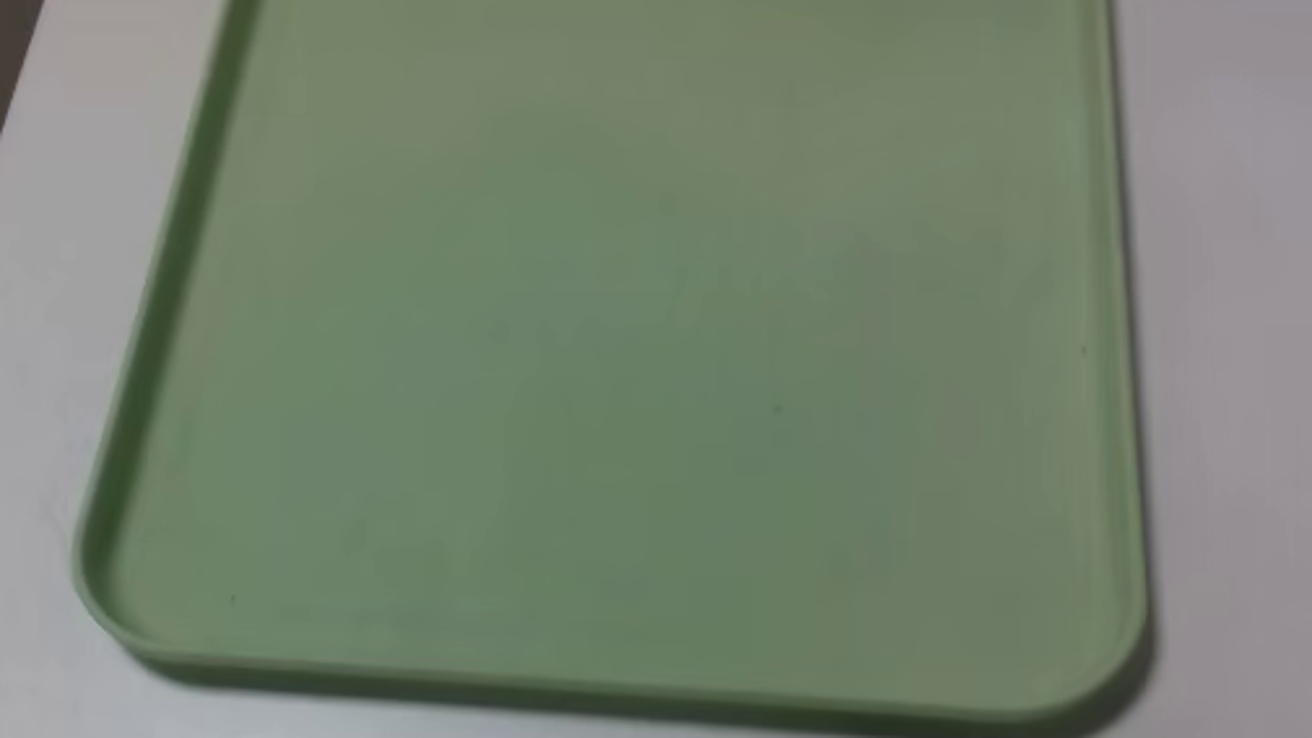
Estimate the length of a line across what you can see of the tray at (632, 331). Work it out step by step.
Actual size ≈ 26.9 cm
Opposite edges: (141, 322), (1128, 322)
Size in pixels = 1128 - 141 = 987 px
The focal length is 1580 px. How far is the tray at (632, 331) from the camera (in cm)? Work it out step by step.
Depth = focal length * actual size / size in pixels = 1580 * 26.9 / 987 = 43.1 cm
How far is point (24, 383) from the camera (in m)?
0.462
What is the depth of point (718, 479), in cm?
41.1
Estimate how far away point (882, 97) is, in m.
0.464
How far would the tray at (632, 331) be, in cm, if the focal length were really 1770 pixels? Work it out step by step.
Depth = focal length * actual size / size in pixels = 1770 * 26.9 / 987 = 48.2 cm
